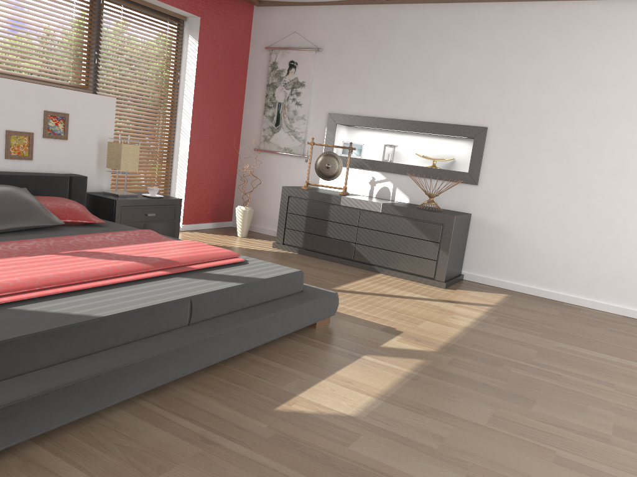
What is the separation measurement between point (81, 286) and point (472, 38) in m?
3.99

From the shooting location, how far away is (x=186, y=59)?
17.9ft

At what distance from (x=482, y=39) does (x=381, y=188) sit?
1597 mm

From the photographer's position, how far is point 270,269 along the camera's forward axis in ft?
9.97

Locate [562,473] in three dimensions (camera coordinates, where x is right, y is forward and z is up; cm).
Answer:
(84, 191, -81)

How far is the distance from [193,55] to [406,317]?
136 inches

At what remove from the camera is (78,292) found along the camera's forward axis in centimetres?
221

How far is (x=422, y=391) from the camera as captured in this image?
8.00 feet

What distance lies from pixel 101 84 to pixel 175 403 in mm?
3572

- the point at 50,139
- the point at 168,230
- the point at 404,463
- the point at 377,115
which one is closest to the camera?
the point at 404,463

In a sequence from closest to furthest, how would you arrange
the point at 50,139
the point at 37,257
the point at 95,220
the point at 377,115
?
the point at 37,257 < the point at 95,220 < the point at 50,139 < the point at 377,115

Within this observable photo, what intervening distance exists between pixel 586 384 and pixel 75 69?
14.3 feet

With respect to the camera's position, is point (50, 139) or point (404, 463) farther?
point (50, 139)

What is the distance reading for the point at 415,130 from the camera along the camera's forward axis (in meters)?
5.14

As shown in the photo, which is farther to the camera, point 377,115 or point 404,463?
point 377,115

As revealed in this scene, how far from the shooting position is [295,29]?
5726 mm

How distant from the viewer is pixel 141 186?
5.33 m

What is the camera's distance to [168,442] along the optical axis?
5.86 feet

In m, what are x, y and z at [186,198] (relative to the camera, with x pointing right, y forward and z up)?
(-1.34, 5.63, 0.41)

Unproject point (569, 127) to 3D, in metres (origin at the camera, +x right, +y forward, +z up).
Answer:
(2.05, 4.50, 0.91)

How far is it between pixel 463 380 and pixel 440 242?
6.75 feet

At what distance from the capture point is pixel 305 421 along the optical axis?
6.69 feet

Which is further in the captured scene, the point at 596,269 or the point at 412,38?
the point at 412,38
